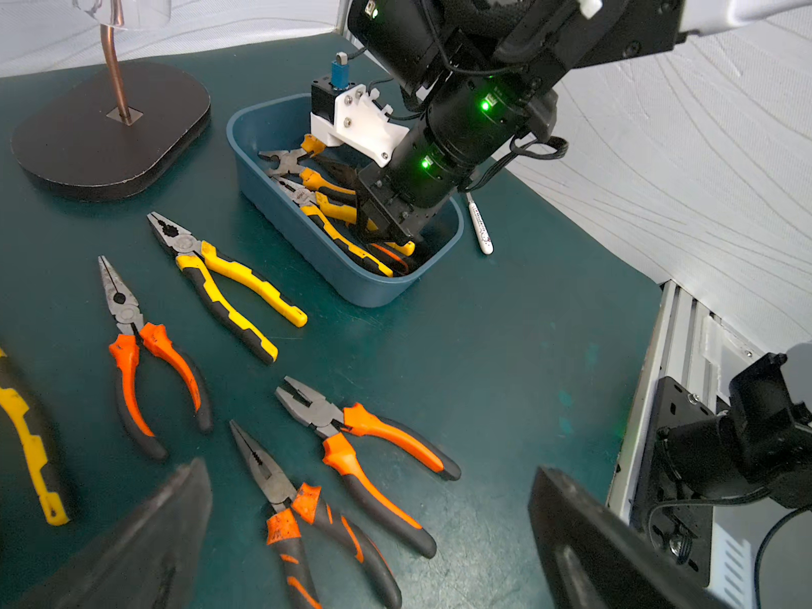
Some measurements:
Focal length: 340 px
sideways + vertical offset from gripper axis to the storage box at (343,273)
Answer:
25 mm to the left / 36 mm down.
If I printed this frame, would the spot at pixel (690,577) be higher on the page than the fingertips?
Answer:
No.
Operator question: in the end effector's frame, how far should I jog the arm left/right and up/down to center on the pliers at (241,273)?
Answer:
118 mm to the left / 37 mm down.
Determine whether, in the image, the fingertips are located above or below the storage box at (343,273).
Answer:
Below.
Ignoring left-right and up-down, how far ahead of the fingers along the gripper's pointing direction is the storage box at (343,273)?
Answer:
222 mm.
